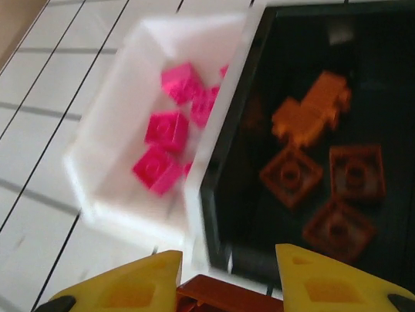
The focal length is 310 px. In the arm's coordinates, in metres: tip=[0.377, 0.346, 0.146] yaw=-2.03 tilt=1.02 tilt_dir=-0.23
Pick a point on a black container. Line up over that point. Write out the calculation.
Black container: at (406, 61)
Where the gripper would land: (298, 294)
Gap right in the picture ≈ 0.097 m
Gap up in the picture ≈ 0.135 m
Picture right, in the arm's axes = (cos(yaw), sin(yaw)) = (cos(-2.03), sin(-2.03)) = (-0.443, -0.896)
Picture up, in the arm's axes = (-sin(yaw), cos(yaw)) = (0.896, -0.443)
Move = gap right × picture right + gap up × picture up = 0.097 × (-0.443, -0.896) + 0.135 × (0.896, -0.443) = (0.078, -0.147) m
Target = tip + move = (0.377, 0.346) + (0.078, -0.147) = (0.455, 0.199) m
Distance to move = √(0.078² + (-0.147)²) = 0.166 m
Lined up already (within 0.02 m)? 0.166 ≥ 0.02, so no
